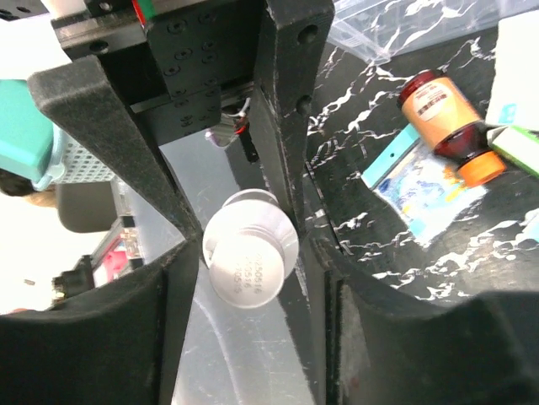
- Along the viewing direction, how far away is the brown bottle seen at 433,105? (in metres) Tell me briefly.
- Depth: 0.264 m.
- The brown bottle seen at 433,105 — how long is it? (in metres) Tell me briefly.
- Roughly 0.101 m.
